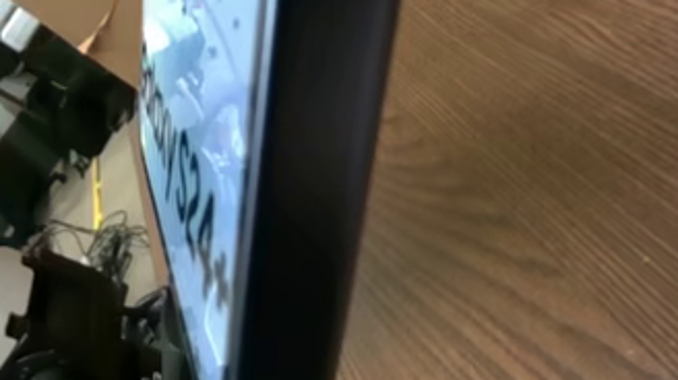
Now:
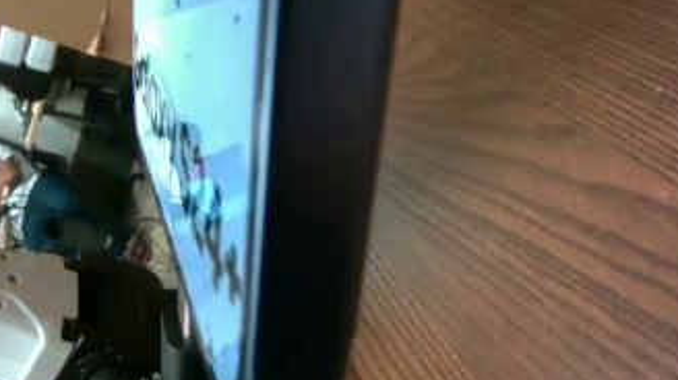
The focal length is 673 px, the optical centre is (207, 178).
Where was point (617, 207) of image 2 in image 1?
[584, 352]
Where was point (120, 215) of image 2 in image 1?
[31, 210]
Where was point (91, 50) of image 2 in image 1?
[83, 48]
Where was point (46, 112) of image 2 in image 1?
out of view
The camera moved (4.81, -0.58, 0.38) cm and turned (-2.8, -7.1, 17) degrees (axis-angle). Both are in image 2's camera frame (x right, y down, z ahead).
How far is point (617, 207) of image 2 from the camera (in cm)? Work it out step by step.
Same point in image 1: (584, 352)
Lens distortion: small
Corrected for the turn = (584, 352) rotated by (2.8, 7.1, -17) degrees = (731, 192)
Disparity in x = 731 - 617 = 114 px
Pixels from centre = 731 - 207 = 524 px
Depth = (focal length * move right - pixels from centre * move ahead) / disparity = (673 * 4.81 - 524 * 0.38) / 114 = (3237.13 - 199.12) / 114 = 3038.01 / 114 = 26.6 cm
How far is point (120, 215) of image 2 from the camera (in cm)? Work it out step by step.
Same point in image 1: (31, 210)
Lens distortion: small
Corrected for the turn = (31, 210) rotated by (2.8, 7.1, -17) degrees = (129, 214)
Disparity in x = 129 - 120 = 9 px, too small to triangulate
Depth by eye ≈ 387.0 cm
